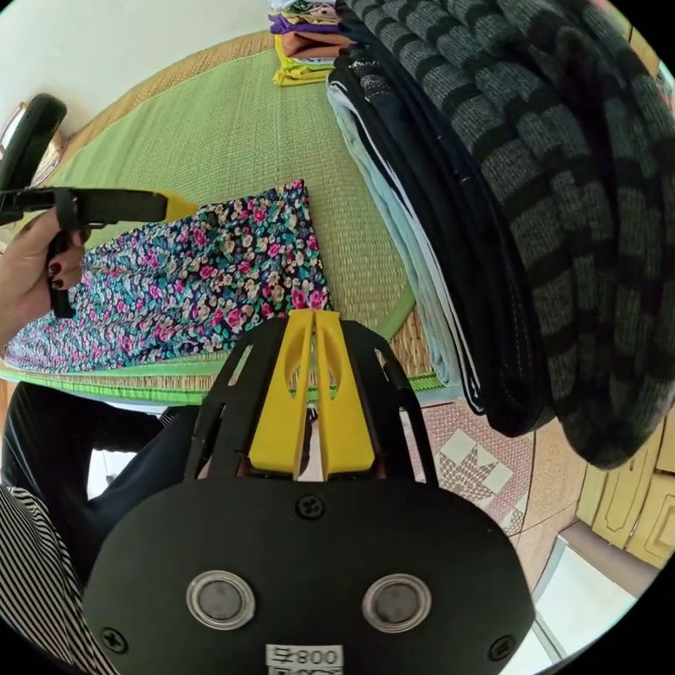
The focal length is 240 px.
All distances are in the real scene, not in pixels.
distance from the point at (432,345) to the point at (155,362) is roughly 25.7 centimeters
Comparing the point at (334,272) and the point at (532,287), the more distant object is the point at (334,272).
Between the point at (247,435) and the point at (172,396), the more distant from the lens is the point at (172,396).
The image puts the point at (432,345) at a depth of 18.6 centimeters.
